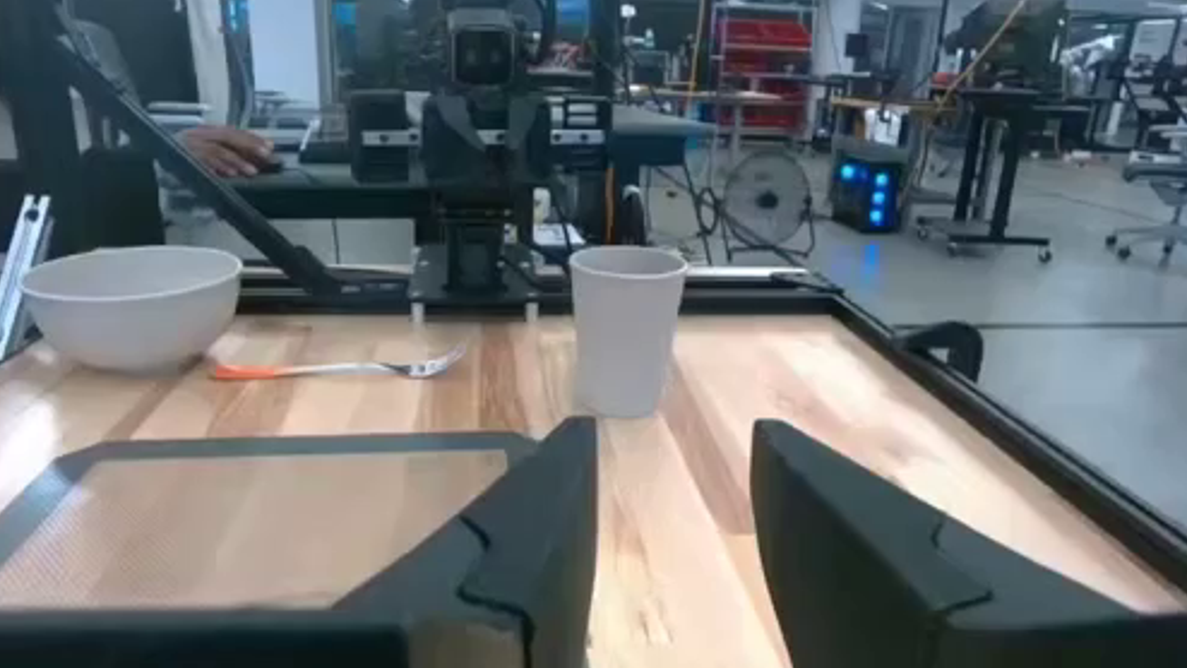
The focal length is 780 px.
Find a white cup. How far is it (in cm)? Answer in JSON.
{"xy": [630, 277], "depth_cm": 51.1}
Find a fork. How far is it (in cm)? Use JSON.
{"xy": [416, 371], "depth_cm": 61.7}
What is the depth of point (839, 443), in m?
0.534
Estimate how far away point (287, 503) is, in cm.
43.4
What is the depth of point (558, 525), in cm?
7.2
